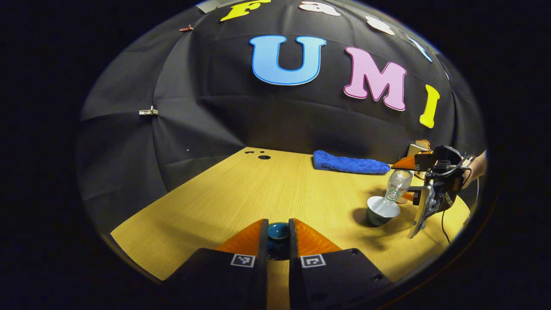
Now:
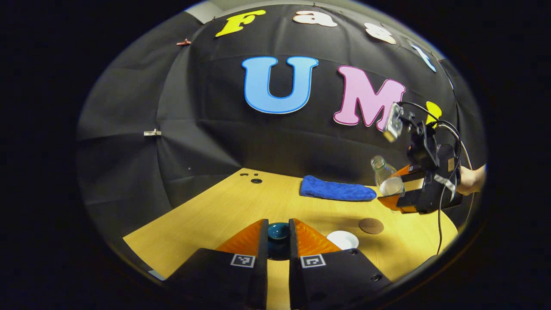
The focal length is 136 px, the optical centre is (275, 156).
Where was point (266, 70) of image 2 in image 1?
[275, 46]
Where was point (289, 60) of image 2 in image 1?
[298, 39]
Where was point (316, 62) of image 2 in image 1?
[324, 41]
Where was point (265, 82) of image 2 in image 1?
[274, 57]
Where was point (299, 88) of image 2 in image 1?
[309, 62]
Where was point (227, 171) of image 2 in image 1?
[229, 151]
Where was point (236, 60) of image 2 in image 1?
[242, 39]
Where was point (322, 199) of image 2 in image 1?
[338, 173]
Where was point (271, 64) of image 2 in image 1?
[280, 41]
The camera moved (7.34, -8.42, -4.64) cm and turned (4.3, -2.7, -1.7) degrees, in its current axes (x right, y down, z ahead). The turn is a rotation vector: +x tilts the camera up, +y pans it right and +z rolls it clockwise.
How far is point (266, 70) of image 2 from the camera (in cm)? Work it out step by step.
Same point in image 1: (275, 46)
Lens distortion: too large to triangulate
Estimated depth: about 49.8 cm
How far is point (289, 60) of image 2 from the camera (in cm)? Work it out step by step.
Same point in image 1: (298, 39)
Lens distortion: too large to triangulate
Estimated depth: about 46.4 cm
